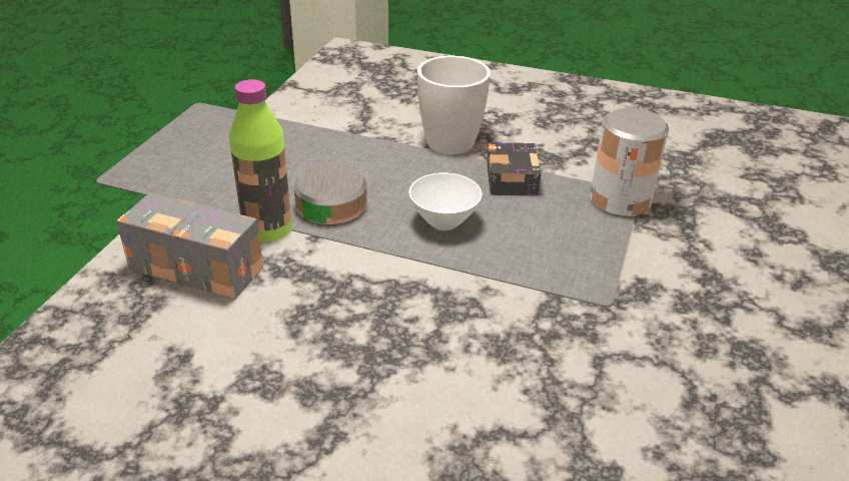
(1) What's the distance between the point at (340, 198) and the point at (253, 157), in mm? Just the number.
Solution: 118
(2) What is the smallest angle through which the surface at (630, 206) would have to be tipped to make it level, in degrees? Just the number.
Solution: 90
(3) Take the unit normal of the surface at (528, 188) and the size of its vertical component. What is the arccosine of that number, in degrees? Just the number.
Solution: 90
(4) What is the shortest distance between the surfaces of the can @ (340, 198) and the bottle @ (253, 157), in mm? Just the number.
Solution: 12
